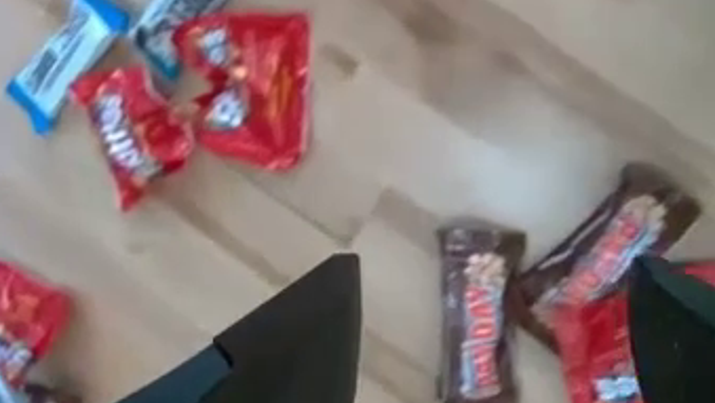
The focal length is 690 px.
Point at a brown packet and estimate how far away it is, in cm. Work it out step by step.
Location: (479, 247)
Opposite edges: (443, 320), (511, 320)
Apparent size = 511 - 443 = 68 px
Real size ≈ 3.2 cm
Distance from the camera = focal length × real size / apparent size = 690 × 3.2 / 68 = 32.5 cm
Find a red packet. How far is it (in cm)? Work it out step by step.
Location: (142, 127)
Opposite edges: (112, 69), (159, 175)
Apparent size = √((159 - 112)² + (175 - 69)²) = 116 px
Real size ≈ 6.2 cm
Distance from the camera = focal length × real size / apparent size = 690 × 6.2 / 116 = 36.9 cm
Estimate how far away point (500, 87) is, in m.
0.326
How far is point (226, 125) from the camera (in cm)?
35.2
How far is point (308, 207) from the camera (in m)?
0.363
